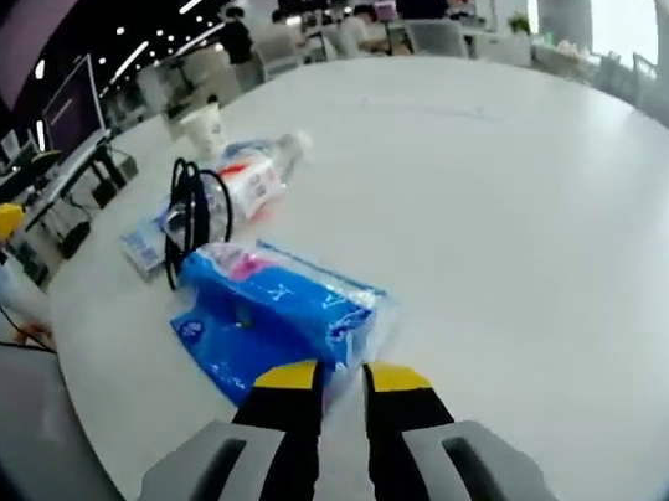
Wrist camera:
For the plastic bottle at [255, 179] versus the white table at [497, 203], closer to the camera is the white table.
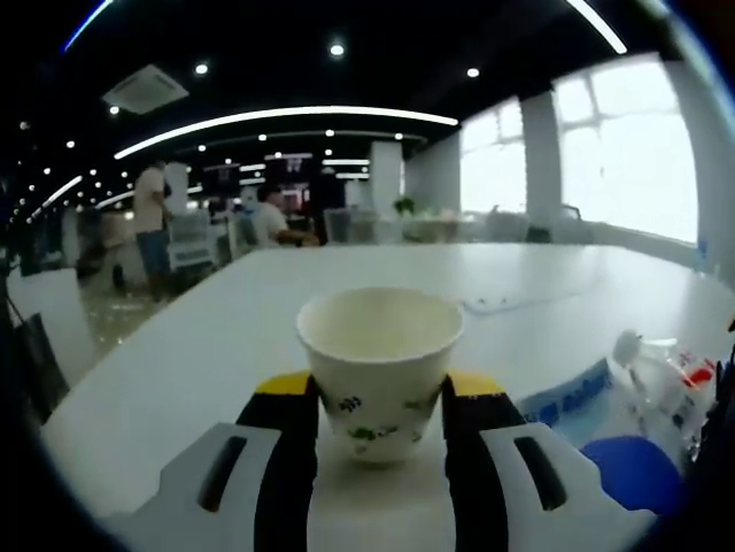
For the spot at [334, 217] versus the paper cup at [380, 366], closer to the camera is the paper cup at [380, 366].
